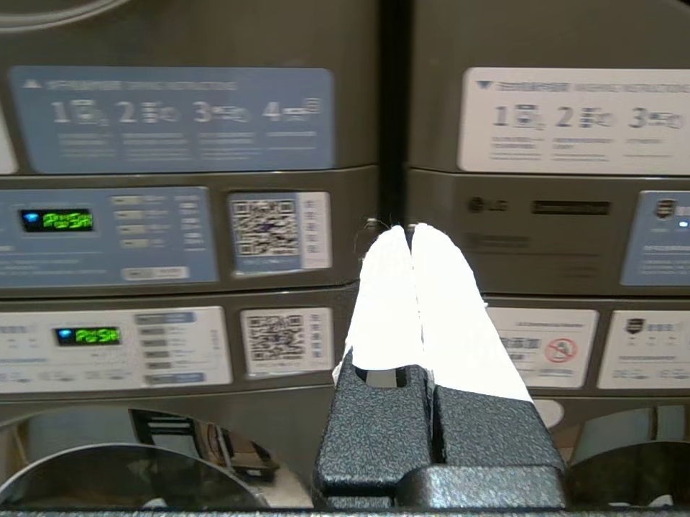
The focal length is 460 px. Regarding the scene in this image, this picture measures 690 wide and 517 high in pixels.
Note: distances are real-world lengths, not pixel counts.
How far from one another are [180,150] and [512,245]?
13.54 inches

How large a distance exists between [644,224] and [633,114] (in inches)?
4.39

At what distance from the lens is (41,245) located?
0.489m

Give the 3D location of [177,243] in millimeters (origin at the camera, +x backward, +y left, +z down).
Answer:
(-492, 170, -16)

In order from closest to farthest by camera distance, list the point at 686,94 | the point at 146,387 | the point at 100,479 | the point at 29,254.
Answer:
the point at 686,94, the point at 29,254, the point at 146,387, the point at 100,479

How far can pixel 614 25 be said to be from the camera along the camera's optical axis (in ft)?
1.281

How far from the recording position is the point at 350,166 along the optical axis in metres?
0.485

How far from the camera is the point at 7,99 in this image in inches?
17.21

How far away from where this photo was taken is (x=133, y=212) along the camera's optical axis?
47.8 centimetres

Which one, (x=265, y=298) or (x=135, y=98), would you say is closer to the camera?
(x=135, y=98)

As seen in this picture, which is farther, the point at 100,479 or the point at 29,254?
the point at 100,479

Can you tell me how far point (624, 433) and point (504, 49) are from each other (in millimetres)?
488

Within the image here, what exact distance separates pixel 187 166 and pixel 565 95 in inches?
14.24

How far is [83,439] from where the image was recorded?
23.74 inches

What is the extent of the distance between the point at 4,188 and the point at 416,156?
402 mm

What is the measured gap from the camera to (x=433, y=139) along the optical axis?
0.457 m

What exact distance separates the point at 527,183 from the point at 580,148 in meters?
0.057

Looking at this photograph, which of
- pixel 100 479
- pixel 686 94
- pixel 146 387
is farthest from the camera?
pixel 100 479

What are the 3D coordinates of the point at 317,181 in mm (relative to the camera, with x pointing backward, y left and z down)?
(-479, 27, -78)

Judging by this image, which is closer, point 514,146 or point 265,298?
point 514,146

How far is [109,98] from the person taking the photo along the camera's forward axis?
0.438 m

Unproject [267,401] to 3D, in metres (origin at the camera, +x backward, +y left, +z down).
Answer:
(-0.580, 0.094, 0.175)

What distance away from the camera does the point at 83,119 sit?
17.51 inches
